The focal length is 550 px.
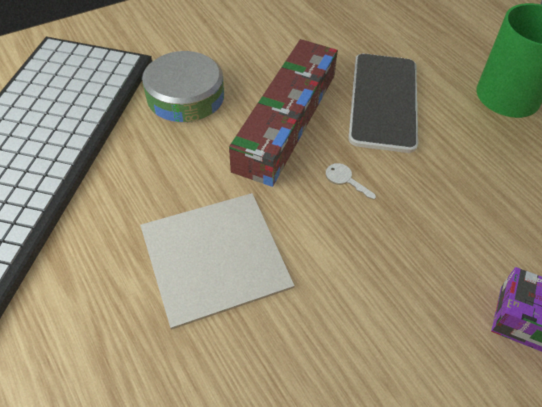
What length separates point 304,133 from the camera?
590mm

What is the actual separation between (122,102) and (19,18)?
185.8cm

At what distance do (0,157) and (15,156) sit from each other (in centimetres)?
1.3

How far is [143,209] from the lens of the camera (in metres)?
0.526

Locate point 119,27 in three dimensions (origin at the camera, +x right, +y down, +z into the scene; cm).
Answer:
(-18.8, -21.8, 69.6)

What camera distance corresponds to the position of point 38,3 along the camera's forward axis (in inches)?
87.63

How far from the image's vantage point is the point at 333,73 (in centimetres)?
63.6

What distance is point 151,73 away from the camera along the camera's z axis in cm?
59.1

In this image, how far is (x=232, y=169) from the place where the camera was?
55.0 centimetres

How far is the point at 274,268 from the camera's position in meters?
0.484

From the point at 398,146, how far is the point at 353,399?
0.268 meters

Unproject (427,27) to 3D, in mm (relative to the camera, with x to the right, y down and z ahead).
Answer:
(205, -230, 712)

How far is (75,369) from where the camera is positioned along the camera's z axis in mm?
432

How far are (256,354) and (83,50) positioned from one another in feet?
1.343

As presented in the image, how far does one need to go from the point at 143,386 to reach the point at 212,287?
95mm

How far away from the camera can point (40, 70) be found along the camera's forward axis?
62.2 cm

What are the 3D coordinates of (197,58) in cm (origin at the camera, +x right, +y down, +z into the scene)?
(-8.0, -15.9, 60.8)
